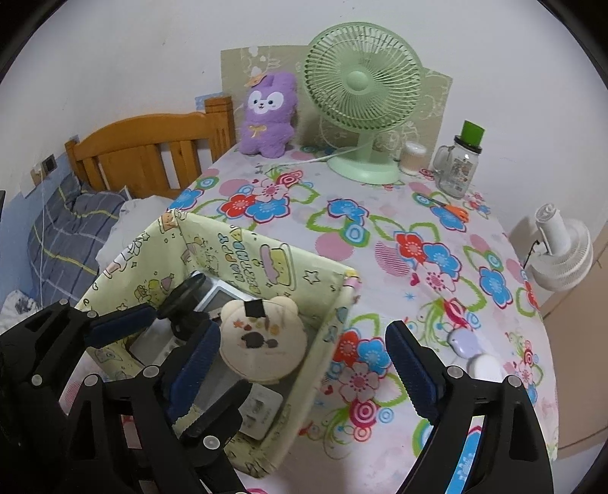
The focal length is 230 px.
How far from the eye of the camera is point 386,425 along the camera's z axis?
0.555 ft

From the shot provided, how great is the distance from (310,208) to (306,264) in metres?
0.220

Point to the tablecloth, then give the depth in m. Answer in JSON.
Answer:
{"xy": [380, 213], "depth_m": 0.384}

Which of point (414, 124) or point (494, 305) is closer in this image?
point (494, 305)

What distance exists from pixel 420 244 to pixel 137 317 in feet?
1.204

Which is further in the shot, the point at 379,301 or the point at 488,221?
the point at 488,221

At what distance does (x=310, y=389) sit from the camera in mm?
114

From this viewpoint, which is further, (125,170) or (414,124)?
(125,170)

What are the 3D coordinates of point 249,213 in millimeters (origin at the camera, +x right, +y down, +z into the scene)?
(-85, -75, 367)

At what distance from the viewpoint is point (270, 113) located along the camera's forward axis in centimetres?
44.8

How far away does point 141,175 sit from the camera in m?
0.689

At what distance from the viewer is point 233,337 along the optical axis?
7.06 inches

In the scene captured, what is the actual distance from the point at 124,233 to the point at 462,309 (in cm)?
65.2

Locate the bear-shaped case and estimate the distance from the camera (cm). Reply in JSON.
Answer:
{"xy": [262, 342], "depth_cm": 17.9}

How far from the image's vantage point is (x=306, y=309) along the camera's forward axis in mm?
213

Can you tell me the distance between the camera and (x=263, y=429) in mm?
127

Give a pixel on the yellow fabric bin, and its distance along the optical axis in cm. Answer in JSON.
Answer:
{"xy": [266, 266], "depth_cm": 19.9}

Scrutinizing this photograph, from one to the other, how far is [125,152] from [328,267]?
89.6 centimetres

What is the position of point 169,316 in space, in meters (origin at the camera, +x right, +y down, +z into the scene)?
(-0.127, 0.054, 0.194)

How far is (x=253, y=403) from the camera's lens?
0.140 metres
